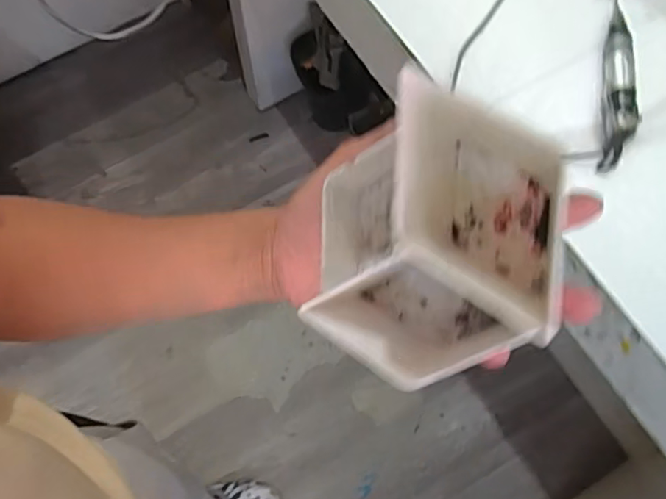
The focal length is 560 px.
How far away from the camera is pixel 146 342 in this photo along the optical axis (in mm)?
1363

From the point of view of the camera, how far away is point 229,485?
123.8 cm

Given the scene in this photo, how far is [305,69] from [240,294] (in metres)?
1.24

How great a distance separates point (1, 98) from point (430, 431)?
1535 mm

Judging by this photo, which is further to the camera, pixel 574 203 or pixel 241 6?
pixel 241 6

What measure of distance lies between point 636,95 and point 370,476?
95.7 cm

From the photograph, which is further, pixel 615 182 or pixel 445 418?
pixel 445 418

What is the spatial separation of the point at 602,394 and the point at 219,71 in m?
1.33

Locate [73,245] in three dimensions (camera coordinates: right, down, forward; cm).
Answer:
(-16.7, -0.2, 35.4)

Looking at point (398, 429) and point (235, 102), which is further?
point (235, 102)

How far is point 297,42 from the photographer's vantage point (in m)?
1.46

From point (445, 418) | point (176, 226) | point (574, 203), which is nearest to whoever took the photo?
point (574, 203)

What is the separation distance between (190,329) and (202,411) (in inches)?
8.16

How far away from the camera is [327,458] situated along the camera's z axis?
4.252ft

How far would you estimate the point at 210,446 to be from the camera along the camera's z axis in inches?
51.17

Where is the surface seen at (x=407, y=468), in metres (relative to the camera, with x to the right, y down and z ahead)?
(0.174, 0.519, 1.279)

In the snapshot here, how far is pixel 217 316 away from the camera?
1.39 metres

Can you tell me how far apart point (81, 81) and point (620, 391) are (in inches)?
64.23

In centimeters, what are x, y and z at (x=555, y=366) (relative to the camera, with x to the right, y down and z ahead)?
(53.0, 28.5, 134.4)

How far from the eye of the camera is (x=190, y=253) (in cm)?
35.1

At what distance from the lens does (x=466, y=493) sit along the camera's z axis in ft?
4.08

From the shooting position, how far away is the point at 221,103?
1.70 m

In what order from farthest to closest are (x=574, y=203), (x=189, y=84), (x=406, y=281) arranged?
(x=189, y=84)
(x=406, y=281)
(x=574, y=203)
